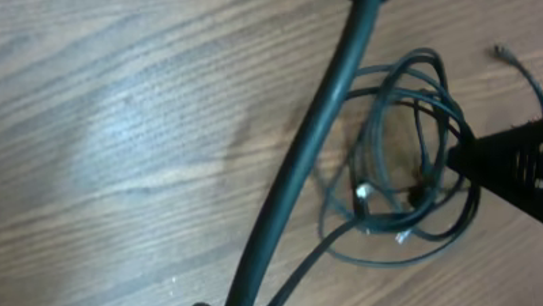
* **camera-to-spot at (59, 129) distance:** 0.301 meters
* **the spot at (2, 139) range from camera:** 0.285 meters
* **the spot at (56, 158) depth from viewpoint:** 0.300 meters
